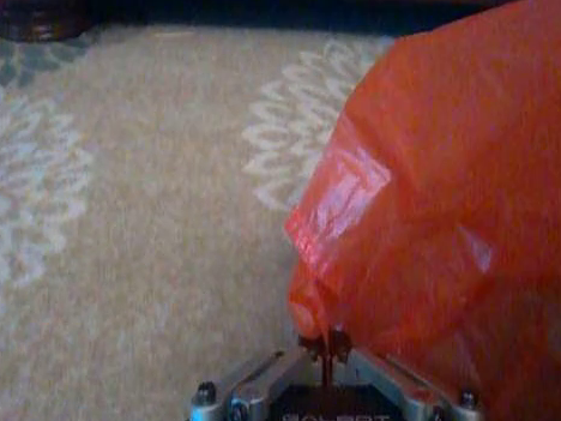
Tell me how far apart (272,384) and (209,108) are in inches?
16.51

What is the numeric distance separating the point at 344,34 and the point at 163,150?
0.355 metres

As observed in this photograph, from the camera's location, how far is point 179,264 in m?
0.372

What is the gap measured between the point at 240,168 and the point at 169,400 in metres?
0.215

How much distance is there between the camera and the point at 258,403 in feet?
0.408

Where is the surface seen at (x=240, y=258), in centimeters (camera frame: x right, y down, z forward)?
(-3.8, 3.4, 37.8)

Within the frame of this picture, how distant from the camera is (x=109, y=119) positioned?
1.629 ft

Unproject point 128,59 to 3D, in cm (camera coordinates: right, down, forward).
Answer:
(-22.0, -16.5, 58.4)

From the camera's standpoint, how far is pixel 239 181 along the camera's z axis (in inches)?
17.39

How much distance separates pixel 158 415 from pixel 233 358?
6.3cm

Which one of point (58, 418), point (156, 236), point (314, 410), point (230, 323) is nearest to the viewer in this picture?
point (314, 410)

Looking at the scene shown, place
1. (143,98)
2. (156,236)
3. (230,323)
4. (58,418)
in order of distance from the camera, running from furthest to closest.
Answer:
(143,98), (156,236), (230,323), (58,418)

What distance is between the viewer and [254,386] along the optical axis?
0.135 m

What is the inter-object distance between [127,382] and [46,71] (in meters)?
0.402

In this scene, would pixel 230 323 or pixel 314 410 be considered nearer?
pixel 314 410

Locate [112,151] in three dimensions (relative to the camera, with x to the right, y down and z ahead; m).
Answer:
(-0.193, -0.051, 0.462)

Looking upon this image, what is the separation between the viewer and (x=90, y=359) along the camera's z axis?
12.35 inches

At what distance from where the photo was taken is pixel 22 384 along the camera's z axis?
0.300 metres

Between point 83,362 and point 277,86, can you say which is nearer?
point 83,362

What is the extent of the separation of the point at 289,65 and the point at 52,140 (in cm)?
32.2

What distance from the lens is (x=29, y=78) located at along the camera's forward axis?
0.543 meters

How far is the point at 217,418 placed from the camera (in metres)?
0.123

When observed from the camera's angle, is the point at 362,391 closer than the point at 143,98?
Yes
